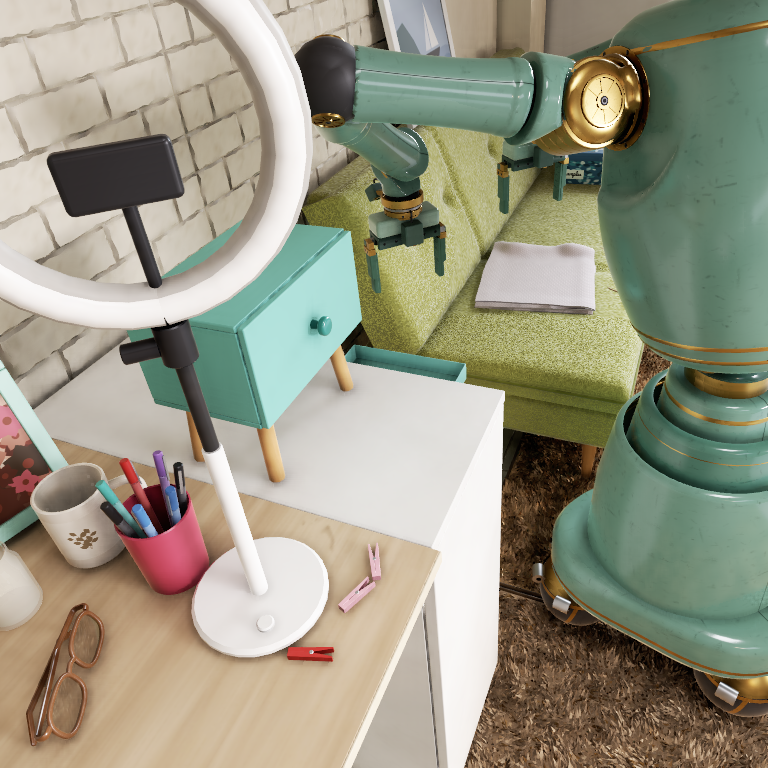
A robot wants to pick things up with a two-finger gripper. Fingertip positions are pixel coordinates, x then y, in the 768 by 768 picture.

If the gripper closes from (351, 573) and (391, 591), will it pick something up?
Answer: Yes

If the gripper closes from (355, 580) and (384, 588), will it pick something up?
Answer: Yes

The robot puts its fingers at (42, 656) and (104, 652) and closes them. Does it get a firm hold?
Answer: Yes

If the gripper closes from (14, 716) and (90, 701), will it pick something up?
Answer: Yes

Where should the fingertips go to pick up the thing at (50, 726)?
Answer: [[40, 673], [101, 669]]

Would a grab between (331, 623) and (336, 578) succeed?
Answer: No

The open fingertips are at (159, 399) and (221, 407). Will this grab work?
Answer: Yes

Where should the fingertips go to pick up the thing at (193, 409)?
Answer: [[172, 403], [216, 390]]

